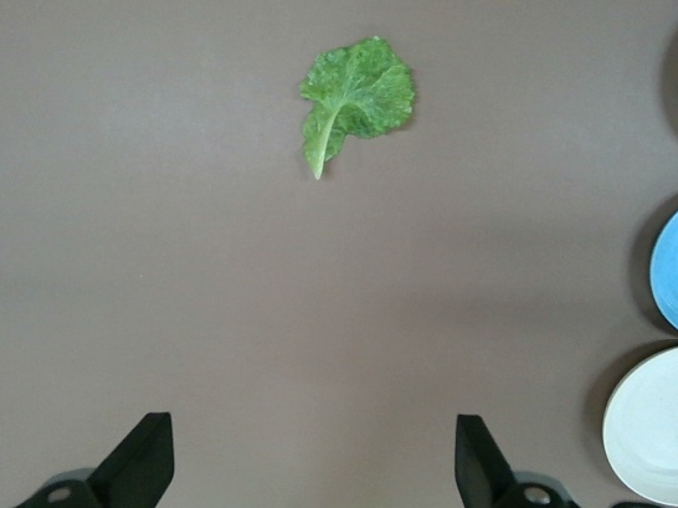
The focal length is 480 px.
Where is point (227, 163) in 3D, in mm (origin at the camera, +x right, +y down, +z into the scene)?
(-137, -112, 597)

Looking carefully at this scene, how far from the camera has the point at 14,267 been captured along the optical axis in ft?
2.088

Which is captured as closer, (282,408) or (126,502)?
(126,502)

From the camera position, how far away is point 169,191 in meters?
0.607

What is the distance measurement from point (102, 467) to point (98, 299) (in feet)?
1.911

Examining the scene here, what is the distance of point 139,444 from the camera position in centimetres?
12.8

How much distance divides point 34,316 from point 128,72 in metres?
0.347

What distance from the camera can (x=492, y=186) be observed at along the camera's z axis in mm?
585

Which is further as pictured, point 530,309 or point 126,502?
point 530,309

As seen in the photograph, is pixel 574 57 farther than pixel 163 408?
No

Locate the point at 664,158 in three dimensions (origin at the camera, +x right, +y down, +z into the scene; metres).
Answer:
(0.390, -0.114, 0.567)

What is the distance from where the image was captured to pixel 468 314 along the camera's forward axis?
0.615m

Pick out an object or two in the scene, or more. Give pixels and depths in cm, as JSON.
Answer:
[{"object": "beige plate", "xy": [677, 422], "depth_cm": 61.7}]

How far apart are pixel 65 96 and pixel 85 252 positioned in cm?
19.5

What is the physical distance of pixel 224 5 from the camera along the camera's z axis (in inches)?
22.22

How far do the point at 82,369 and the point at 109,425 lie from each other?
88 millimetres

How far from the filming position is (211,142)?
0.593m

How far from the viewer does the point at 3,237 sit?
0.630 m
